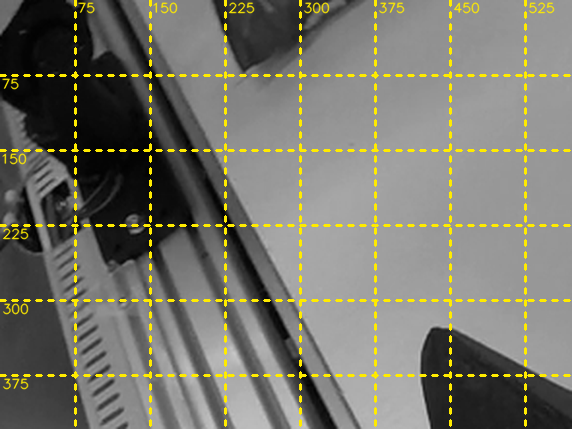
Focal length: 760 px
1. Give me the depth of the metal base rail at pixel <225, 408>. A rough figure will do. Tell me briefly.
Roughly 43cm.
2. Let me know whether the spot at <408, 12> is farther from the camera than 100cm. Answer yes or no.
No.
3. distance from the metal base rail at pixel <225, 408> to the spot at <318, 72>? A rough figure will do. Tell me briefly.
It comes to 23cm.
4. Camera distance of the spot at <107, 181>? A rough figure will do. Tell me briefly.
That's 54cm.
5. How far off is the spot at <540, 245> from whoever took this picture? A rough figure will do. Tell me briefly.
Approximately 39cm.
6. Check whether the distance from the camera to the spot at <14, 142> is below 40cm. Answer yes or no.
No.
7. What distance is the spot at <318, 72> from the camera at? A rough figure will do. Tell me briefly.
Depth: 51cm.
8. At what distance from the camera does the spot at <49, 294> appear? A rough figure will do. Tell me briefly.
The camera is 53cm from the spot at <49, 294>.
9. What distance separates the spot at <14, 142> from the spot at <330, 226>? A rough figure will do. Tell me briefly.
Just about 32cm.
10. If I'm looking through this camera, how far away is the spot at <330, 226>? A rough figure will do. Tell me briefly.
About 45cm.
